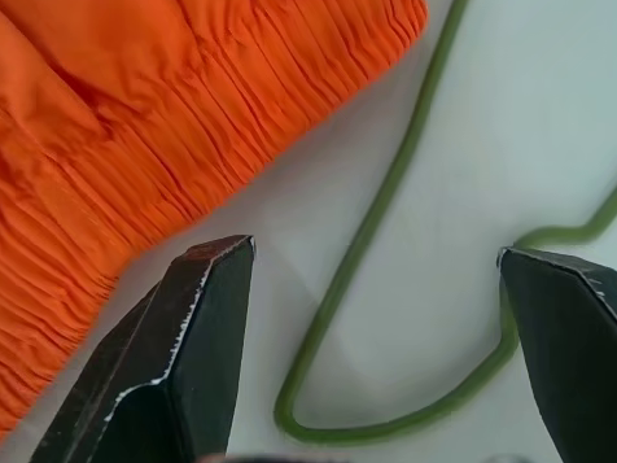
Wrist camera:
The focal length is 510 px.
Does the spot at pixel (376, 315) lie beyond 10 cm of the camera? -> yep
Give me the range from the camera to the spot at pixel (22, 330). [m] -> Around 0.109 m.
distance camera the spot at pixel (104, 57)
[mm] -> I'd estimate 106 mm.
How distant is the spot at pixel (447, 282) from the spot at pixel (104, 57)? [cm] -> Around 9.6 cm, point to point.
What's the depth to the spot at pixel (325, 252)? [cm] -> Estimated at 13.2 cm.
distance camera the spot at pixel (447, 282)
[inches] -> The depth is 5.2 in.
